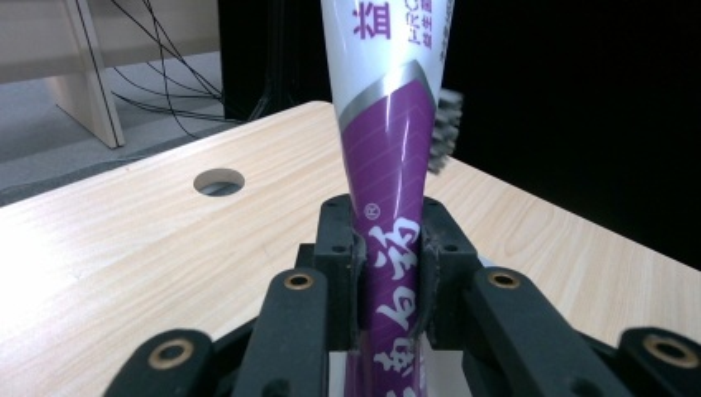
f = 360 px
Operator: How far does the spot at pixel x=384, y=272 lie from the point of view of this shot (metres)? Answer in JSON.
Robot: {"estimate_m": 0.086}
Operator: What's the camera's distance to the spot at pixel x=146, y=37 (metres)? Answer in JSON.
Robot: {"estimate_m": 1.340}
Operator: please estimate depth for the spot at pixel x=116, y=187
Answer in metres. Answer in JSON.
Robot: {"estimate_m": 0.338}
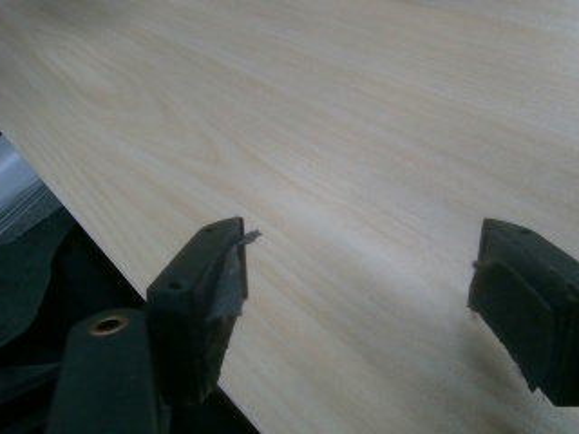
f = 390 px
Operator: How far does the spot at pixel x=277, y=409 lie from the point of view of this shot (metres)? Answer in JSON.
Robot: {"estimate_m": 0.121}
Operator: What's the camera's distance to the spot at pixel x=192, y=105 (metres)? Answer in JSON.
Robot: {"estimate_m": 0.212}
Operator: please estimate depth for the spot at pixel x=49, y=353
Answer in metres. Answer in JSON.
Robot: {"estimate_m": 0.318}
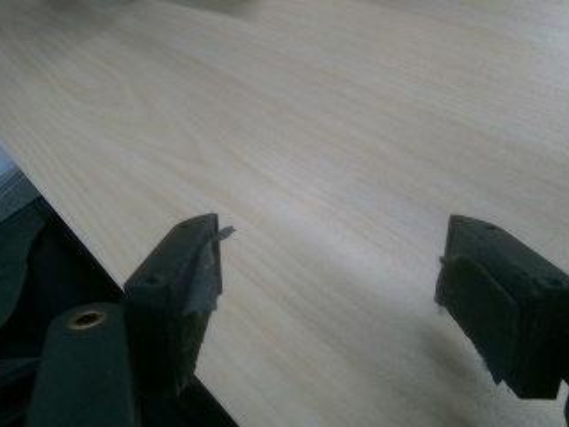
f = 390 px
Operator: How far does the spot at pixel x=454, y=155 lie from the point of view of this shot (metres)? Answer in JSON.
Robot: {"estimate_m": 0.146}
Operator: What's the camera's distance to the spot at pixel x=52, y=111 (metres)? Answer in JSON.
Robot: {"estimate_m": 0.235}
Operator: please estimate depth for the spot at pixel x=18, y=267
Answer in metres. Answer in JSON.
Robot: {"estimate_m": 0.339}
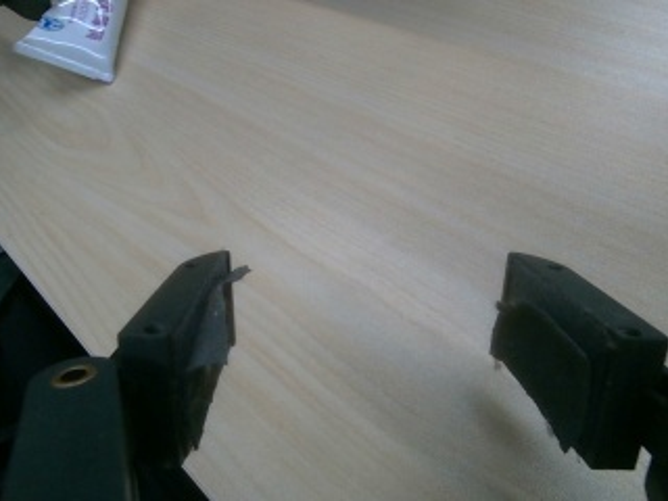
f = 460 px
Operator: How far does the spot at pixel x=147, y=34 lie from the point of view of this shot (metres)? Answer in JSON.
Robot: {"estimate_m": 0.249}
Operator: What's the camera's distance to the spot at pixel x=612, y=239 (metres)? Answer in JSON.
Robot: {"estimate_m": 0.133}
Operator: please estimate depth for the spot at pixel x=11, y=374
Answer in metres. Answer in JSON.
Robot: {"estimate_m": 0.305}
